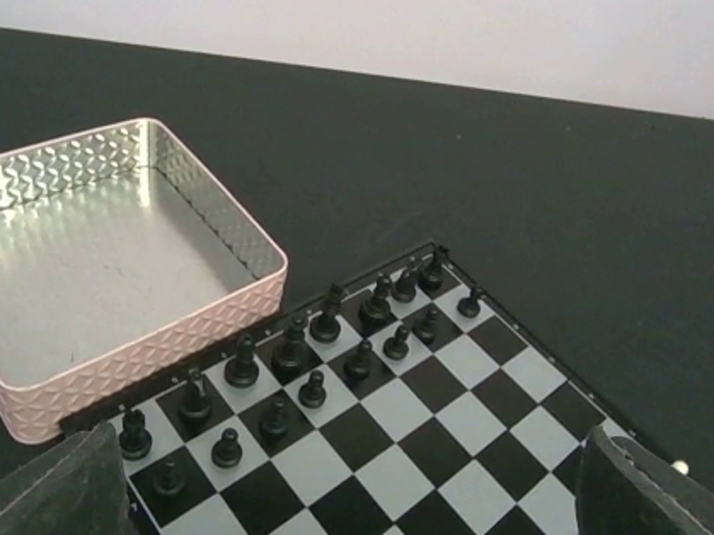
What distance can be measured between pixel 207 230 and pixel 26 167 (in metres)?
0.124

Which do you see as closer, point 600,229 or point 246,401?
point 246,401

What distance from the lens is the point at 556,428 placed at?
0.405m

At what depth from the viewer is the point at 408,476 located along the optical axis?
1.188 feet

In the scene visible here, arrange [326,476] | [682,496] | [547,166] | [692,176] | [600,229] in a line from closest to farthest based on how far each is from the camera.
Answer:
[682,496], [326,476], [600,229], [547,166], [692,176]

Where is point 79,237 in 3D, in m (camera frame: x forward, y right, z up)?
(0.441, -0.185, 0.020)

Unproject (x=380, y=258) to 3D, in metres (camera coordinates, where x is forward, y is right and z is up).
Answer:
(0.495, 0.017, 0.007)

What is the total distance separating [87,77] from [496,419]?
17.61 inches

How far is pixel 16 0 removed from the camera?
0.609 metres

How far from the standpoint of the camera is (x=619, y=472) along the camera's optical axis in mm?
82

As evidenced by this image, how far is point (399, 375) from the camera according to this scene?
406 millimetres

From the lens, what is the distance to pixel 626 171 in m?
0.657

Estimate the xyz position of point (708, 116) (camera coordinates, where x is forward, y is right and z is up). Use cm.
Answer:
(81.7, 43.4, 18.7)

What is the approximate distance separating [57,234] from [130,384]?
13.7cm

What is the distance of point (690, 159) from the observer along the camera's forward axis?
0.702 m

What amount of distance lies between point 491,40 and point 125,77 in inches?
14.84

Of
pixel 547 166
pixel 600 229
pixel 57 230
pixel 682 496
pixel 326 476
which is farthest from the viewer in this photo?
pixel 547 166

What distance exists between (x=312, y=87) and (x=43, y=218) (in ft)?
0.967

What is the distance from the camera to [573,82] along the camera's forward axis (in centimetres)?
75.6

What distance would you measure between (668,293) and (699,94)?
37.6 centimetres

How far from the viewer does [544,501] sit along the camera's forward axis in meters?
0.369

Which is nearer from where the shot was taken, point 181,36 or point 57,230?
point 57,230

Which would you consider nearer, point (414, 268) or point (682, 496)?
point (682, 496)
